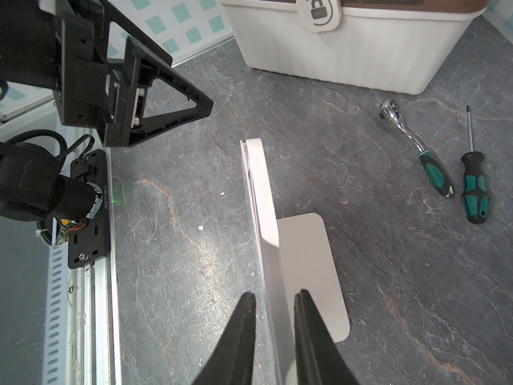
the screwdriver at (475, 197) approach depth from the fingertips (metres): 0.171
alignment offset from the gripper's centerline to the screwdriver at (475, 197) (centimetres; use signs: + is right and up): (24.6, -4.1)
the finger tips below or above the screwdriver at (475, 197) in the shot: below
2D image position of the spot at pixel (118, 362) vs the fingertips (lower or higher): lower
